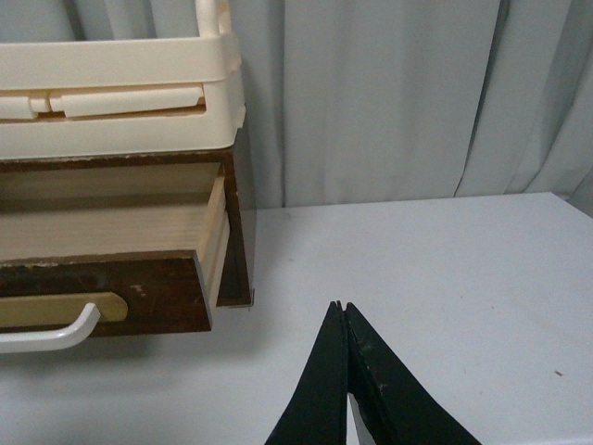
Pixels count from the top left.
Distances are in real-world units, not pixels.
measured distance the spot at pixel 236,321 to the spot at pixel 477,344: 11.7 inches
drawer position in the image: 139,295
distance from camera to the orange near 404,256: Not in the image
